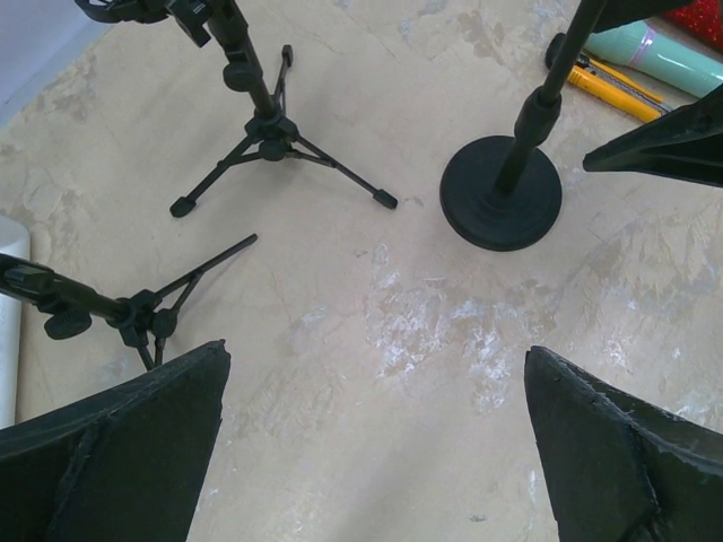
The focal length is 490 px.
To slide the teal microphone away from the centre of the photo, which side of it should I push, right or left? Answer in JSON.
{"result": "left"}

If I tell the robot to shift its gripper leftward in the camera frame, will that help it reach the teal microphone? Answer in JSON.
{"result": "no"}

